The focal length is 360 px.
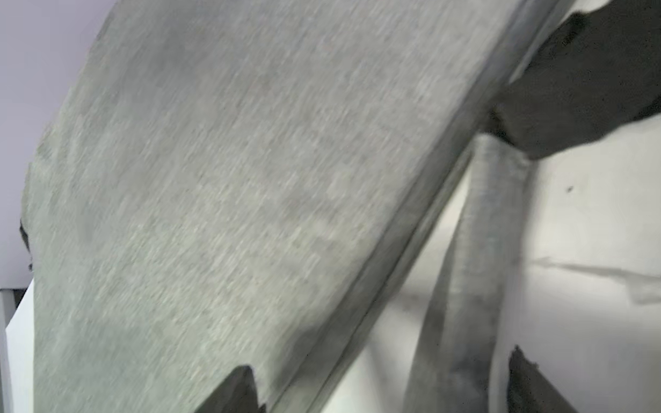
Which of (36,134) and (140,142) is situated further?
(36,134)

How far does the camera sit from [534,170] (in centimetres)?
10.4

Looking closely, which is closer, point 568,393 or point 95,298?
point 568,393

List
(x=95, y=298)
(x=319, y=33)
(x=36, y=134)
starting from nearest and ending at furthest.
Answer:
(x=319, y=33) < (x=95, y=298) < (x=36, y=134)

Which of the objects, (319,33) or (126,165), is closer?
(319,33)

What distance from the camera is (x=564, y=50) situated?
0.299ft

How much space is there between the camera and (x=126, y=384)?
15.1 centimetres

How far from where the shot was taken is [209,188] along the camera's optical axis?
145 millimetres

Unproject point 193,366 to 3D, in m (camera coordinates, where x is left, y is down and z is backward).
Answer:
(0.044, 0.049, -0.131)

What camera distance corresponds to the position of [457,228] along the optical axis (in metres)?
0.098

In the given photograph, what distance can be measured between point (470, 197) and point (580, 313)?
0.134 feet

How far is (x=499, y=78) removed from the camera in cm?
9.5

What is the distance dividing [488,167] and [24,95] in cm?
41.7

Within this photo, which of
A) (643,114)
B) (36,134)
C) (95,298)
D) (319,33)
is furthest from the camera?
(36,134)

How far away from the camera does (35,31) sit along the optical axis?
0.341 metres

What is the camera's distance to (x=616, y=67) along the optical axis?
8.3cm

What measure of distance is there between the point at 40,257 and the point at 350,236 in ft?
0.730

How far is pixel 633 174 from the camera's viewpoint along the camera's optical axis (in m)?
0.088

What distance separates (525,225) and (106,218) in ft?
0.618

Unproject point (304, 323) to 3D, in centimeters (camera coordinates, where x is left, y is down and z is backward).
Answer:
(0.7, 3.2, -11.2)

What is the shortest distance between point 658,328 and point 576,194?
36mm

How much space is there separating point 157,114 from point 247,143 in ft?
0.249

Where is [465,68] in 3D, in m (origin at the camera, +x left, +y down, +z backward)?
(-0.037, -0.035, -0.092)
